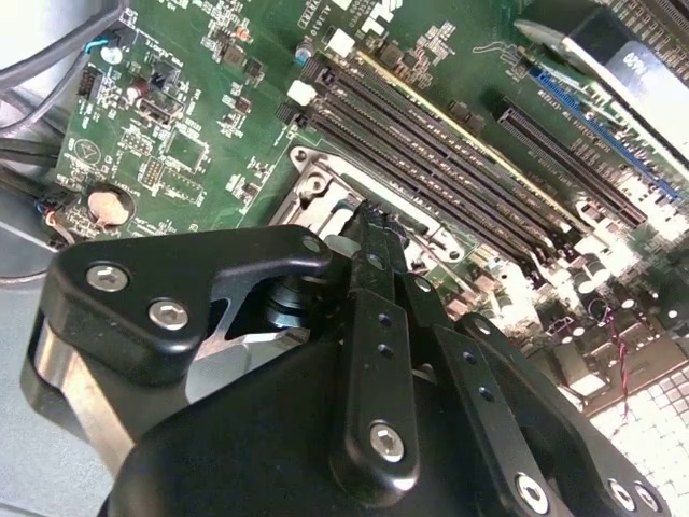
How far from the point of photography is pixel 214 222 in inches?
8.71

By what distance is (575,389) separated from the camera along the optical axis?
238mm

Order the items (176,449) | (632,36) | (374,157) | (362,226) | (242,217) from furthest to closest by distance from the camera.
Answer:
(242,217) > (374,157) > (362,226) > (632,36) > (176,449)

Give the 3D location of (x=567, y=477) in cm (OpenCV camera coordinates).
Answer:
(4.4, 4.3, 8.2)

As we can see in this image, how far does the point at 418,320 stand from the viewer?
0.343 feet

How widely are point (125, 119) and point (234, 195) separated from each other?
58 mm

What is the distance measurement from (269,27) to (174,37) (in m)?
0.039

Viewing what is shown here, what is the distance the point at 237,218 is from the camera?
0.718ft

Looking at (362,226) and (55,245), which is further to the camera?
(55,245)

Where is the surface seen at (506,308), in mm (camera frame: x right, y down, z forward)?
(89, 28, 232)

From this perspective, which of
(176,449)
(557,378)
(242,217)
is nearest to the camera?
(176,449)

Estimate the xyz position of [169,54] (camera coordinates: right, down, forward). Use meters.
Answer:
(-0.071, -0.083, 0.175)

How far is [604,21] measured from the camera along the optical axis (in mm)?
102

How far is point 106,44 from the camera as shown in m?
0.158

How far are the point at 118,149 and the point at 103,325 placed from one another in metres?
0.165

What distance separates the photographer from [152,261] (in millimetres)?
79

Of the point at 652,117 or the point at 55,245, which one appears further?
the point at 55,245

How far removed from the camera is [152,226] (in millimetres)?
225

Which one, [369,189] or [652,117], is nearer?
[652,117]

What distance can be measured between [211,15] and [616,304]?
0.241 meters

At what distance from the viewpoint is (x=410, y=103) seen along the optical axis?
17.5 centimetres

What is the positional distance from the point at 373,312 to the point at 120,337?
0.159 feet

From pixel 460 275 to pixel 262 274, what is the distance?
158 millimetres
